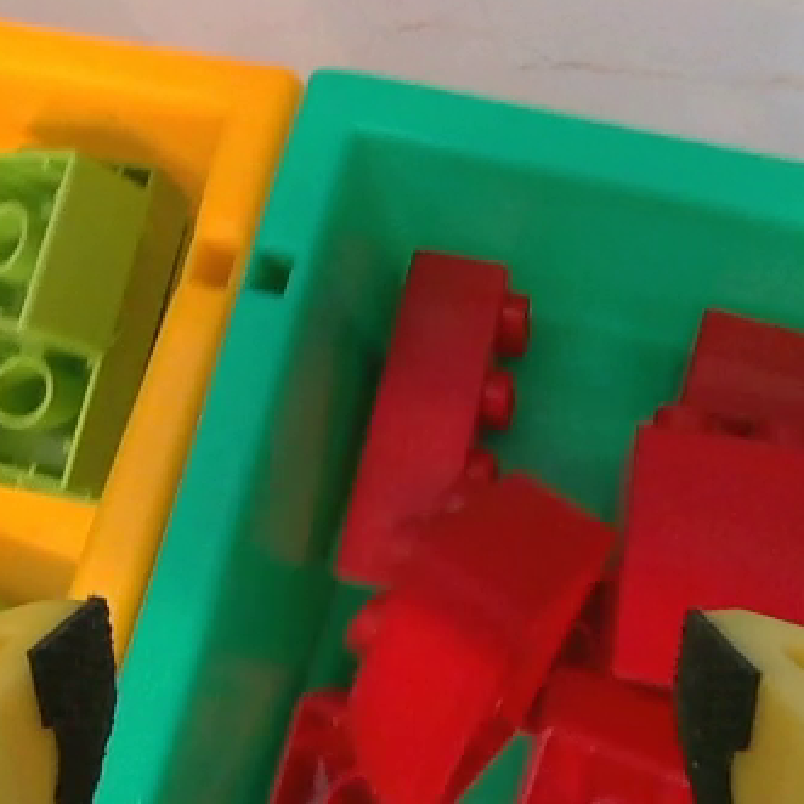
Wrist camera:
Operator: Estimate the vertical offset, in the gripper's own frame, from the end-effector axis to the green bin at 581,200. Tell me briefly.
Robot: You'd move 2.1 cm up.
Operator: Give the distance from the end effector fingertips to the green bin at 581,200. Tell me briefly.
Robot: approx 7.8 cm
